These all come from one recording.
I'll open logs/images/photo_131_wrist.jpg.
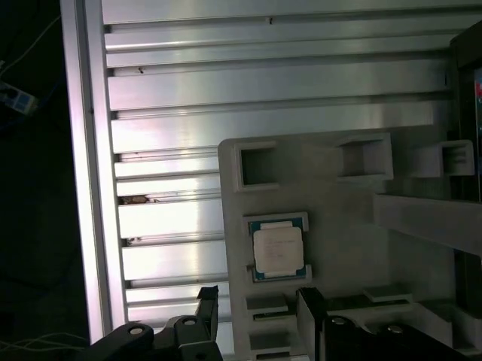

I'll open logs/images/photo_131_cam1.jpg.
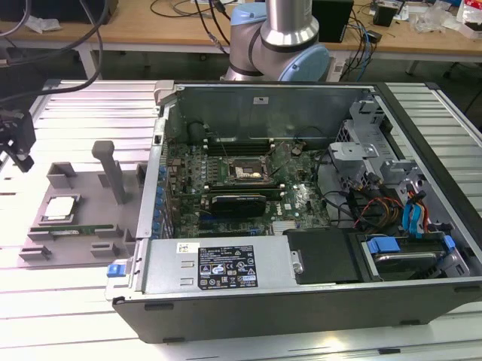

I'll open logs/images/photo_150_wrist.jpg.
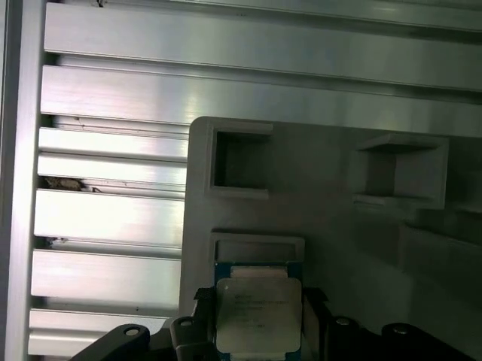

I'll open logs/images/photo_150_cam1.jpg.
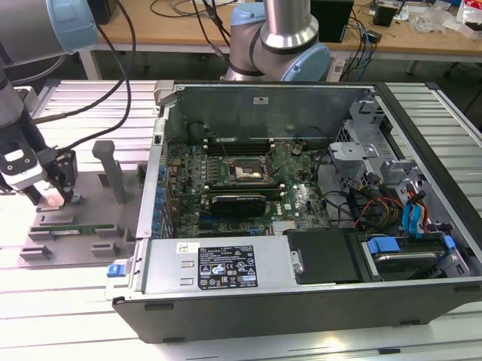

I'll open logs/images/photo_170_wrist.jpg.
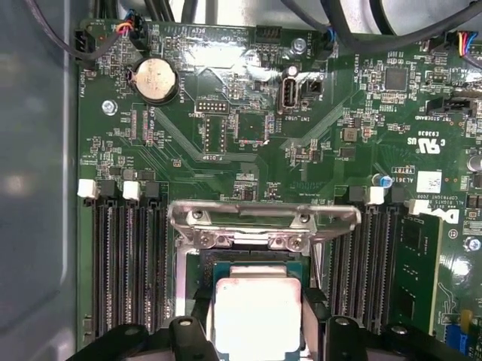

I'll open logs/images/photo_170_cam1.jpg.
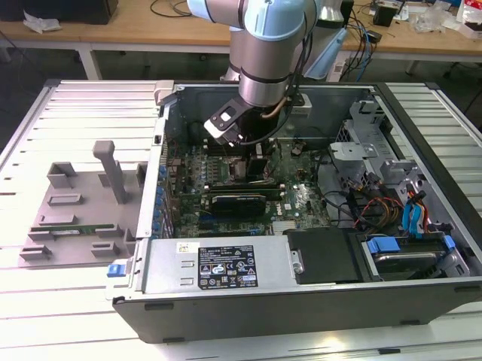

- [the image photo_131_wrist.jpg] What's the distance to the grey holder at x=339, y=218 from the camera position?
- It's roughly 10.9 inches from the lens.
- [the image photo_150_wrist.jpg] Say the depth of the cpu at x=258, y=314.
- It's 5.6 inches away.
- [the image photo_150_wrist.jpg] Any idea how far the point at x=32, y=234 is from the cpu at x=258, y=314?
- Approximately 6.1 inches.
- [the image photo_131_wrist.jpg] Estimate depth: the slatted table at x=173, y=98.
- I'd say 10.8 inches.
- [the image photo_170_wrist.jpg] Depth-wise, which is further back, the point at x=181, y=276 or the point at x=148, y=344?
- Farther: the point at x=181, y=276
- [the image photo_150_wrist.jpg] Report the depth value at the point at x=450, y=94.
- That's 7.8 inches.
